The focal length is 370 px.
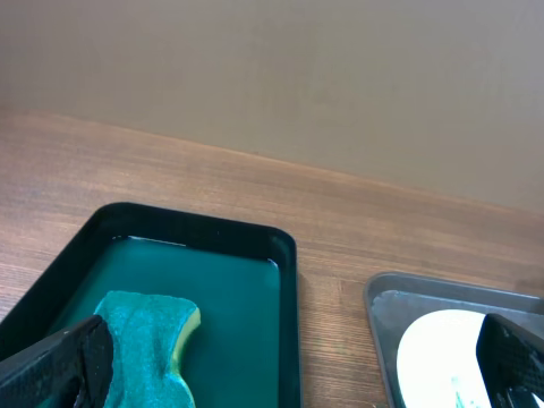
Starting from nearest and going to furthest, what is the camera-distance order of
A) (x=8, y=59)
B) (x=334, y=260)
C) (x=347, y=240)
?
(x=334, y=260) < (x=347, y=240) < (x=8, y=59)

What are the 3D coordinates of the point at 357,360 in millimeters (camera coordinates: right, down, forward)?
(71, 129, 297)

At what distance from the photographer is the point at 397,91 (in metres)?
0.543

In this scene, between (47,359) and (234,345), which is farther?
(234,345)

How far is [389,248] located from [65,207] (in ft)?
1.213

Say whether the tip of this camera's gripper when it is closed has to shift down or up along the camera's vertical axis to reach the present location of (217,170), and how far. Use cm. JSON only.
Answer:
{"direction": "up", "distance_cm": 8.2}

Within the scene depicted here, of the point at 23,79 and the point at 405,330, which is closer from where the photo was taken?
the point at 405,330

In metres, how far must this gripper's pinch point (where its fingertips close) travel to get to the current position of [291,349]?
0.185

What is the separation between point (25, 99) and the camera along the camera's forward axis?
58.9cm

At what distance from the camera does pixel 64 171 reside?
46.1 cm

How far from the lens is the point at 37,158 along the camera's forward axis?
478 mm

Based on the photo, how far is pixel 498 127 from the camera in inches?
22.04

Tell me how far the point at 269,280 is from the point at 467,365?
0.622ft

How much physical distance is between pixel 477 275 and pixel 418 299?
11.5cm

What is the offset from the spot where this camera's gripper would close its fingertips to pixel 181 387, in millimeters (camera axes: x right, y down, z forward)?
(-59, 77, 130)

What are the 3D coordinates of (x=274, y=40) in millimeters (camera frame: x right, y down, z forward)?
(5, -231, 519)

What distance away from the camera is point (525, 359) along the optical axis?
7.3 cm

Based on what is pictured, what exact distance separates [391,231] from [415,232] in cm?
3.7

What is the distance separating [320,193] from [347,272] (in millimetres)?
170

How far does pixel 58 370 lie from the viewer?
7.8 cm

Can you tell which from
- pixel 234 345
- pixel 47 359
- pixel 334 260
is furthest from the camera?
pixel 334 260

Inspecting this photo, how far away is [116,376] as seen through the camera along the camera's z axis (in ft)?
0.722

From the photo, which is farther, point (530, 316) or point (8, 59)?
point (8, 59)

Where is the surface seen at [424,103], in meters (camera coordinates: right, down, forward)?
(0.234, -0.154, 0.549)

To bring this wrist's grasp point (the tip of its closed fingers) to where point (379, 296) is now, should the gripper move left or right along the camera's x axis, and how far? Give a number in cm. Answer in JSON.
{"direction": "right", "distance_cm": 10.4}

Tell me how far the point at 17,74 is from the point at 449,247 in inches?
26.45

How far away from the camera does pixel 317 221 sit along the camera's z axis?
1.543 feet
